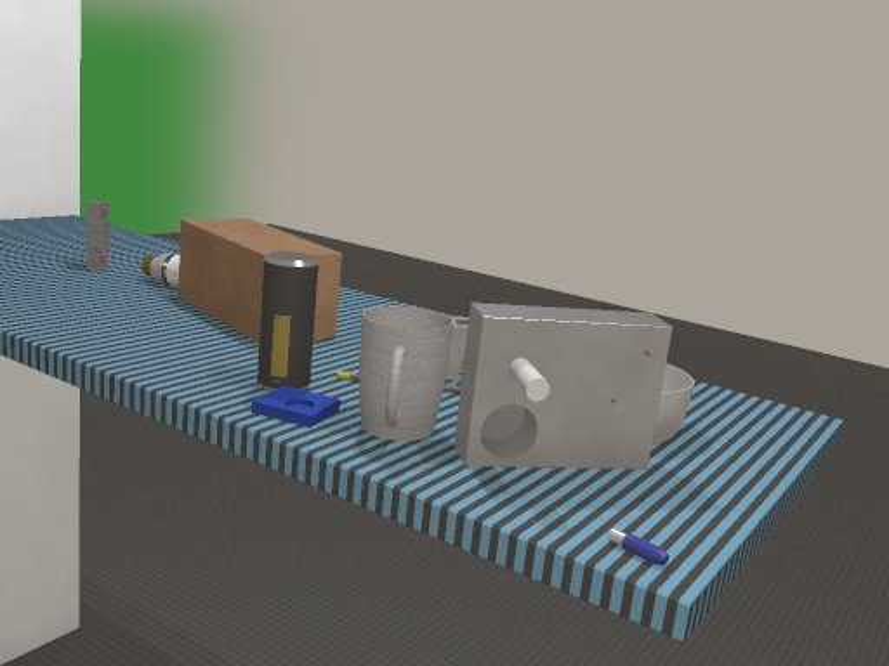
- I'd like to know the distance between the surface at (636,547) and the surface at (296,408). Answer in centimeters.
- 35.1 cm
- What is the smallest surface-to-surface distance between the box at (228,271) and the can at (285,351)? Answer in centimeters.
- 11.1 cm
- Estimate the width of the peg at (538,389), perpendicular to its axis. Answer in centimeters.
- 1.9 cm
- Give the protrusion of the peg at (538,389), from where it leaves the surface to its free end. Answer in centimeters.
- 5.3 cm
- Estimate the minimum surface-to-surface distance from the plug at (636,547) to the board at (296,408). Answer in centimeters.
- 29.4 cm
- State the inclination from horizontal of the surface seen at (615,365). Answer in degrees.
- 90 degrees
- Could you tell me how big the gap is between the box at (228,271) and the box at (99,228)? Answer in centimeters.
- 16.6 cm
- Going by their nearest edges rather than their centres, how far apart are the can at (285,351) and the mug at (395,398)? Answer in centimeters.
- 7.9 cm
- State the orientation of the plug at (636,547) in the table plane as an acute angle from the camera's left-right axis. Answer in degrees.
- 44 degrees
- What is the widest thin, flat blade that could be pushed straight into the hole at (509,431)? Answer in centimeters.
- 5.0 cm
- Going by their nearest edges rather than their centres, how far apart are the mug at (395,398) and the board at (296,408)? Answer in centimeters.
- 2.7 cm
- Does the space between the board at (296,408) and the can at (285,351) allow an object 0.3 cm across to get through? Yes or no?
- yes
